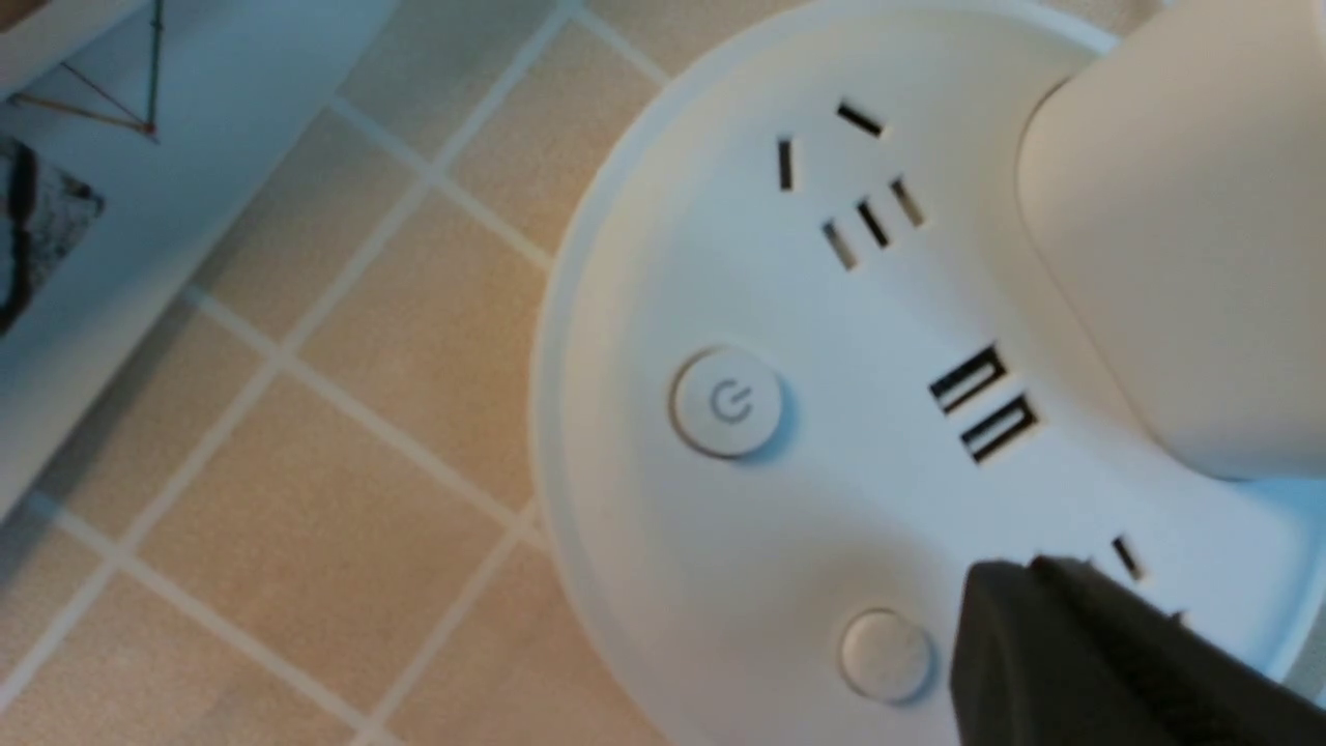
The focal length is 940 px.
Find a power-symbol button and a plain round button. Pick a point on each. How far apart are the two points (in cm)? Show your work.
Power-symbol button: pixel (729, 402), depth ≈ 12.9 cm
Plain round button: pixel (885, 654), depth ≈ 13.1 cm
Gap across the image ≈ 4.1 cm
Depth gap = 13.1 - 12.9 = 0.2 cm
Total distance = √(gap across the image² + depth gap²) = √(4.1² + 0.2²) = 4.1 cm
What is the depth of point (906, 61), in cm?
13.8
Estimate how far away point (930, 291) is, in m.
0.136
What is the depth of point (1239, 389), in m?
0.117
